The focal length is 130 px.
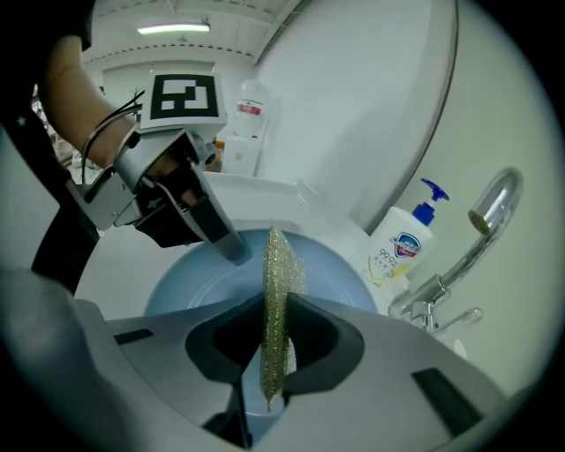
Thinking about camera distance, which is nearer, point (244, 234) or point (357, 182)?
point (244, 234)

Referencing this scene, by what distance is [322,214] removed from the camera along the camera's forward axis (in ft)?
1.270

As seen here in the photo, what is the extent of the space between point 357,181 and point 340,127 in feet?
0.651

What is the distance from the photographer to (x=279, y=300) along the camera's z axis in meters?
0.091

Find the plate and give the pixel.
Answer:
(181, 283)

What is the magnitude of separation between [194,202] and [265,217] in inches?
8.64

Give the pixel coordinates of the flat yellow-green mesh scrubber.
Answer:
(281,264)

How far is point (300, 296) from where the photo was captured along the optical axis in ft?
0.298

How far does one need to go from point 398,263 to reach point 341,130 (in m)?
0.406

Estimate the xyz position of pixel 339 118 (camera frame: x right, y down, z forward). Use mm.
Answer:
(195, -354, 340)

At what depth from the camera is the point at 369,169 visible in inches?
10.93

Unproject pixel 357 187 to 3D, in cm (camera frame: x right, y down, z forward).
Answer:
(20.3, -10.4, 31.2)

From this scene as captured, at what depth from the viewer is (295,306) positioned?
0.085 meters

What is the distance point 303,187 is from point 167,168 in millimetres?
434

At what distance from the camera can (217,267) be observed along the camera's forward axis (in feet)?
0.431

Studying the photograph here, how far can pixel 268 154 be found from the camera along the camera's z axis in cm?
87.8

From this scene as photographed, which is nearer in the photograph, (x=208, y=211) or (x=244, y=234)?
(x=208, y=211)

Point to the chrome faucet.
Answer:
(486, 217)

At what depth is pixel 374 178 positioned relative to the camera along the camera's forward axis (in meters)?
0.283

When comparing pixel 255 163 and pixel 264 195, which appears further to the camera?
pixel 255 163
